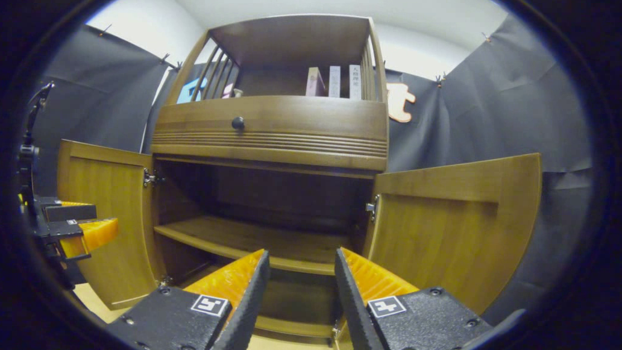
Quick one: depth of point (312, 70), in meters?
0.615
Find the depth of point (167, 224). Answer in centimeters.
43.1
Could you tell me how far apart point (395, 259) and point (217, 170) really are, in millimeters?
681
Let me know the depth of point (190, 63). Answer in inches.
17.0
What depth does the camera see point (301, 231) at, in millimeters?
601
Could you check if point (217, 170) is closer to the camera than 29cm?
No.
